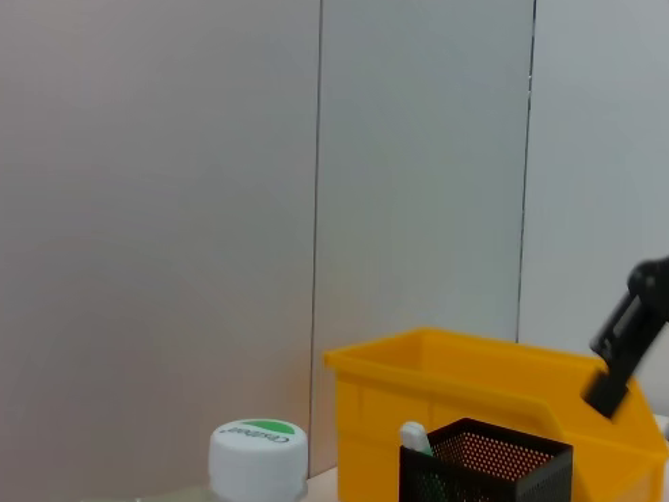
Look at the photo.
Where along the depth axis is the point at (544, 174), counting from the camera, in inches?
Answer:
38.8 inches
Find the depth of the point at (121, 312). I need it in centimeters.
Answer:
51.6 centimeters
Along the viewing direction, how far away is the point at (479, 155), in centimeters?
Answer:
89.2 centimeters
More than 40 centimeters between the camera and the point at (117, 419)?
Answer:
Yes
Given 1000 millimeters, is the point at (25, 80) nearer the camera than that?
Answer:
Yes
